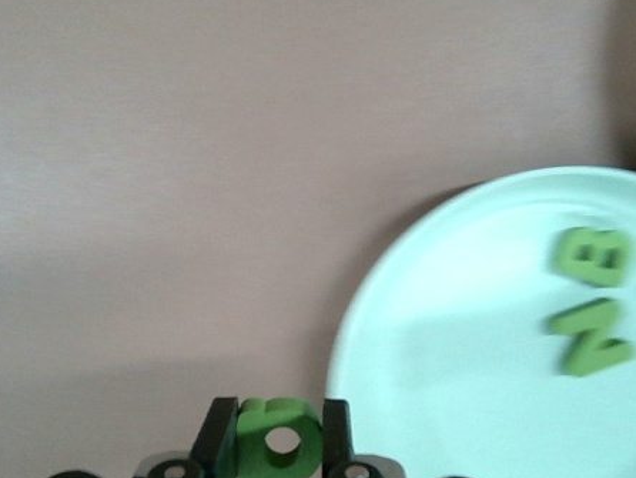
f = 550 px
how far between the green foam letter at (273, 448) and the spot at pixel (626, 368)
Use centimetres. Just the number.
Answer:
18.0
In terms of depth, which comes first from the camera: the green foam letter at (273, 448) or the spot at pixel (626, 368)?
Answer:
green foam letter at (273, 448)
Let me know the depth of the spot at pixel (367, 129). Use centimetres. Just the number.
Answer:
24.7
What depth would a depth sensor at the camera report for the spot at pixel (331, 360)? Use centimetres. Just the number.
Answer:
25.8
